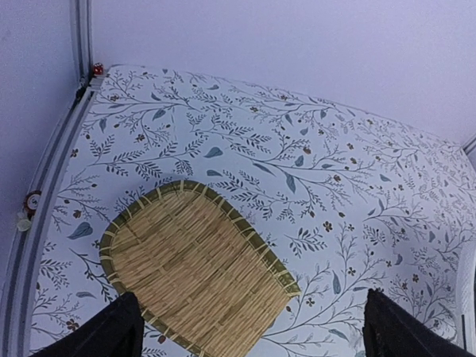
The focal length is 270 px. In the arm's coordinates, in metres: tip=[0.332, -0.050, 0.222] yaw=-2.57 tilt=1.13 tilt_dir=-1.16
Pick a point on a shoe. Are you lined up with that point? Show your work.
Shoe: pixel (475, 279)
Going straight down, the gripper lands at: (194, 333)
Error right in the image ≈ 0.299 m
Error up in the image ≈ 0.024 m
Image right, in the arm's axes = (cos(yaw), sin(yaw)) = (cos(-2.57), sin(-2.57)) = (-0.841, -0.541)
Image up, in the arm's axes = (-sin(yaw), cos(yaw)) = (0.541, -0.841)
Move = error right × image right + error up × image up = 0.299 × (-0.841, -0.541) + 0.024 × (0.541, -0.841) = (-0.238, -0.182) m
New position = tip + move = (0.332, -0.050) + (-0.238, -0.182) = (0.094, -0.232) m
Distance to move = √((-0.238)² + (-0.182)²) = 0.300 m
Lined up (within 0.02 m)? 0.300 ≥ 0.02, so no
